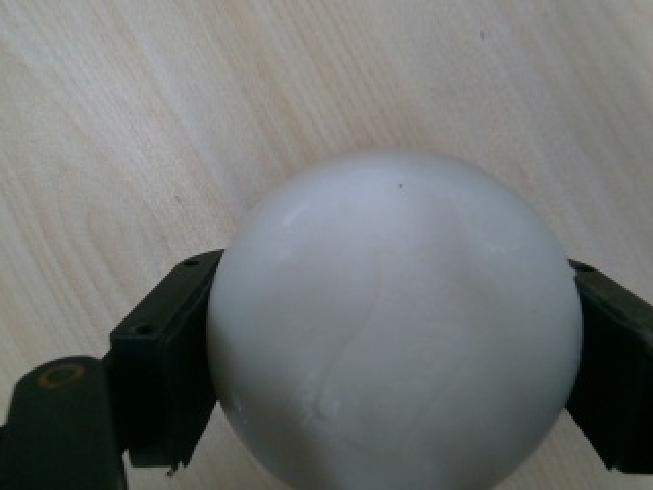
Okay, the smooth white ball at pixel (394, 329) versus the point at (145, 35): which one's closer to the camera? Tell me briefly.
The smooth white ball at pixel (394, 329) is nearer.
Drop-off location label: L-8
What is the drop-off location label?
L-8
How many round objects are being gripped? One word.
One
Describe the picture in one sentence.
A black gripper holds a smooth, glossy white ball above a light wood-grain surface.
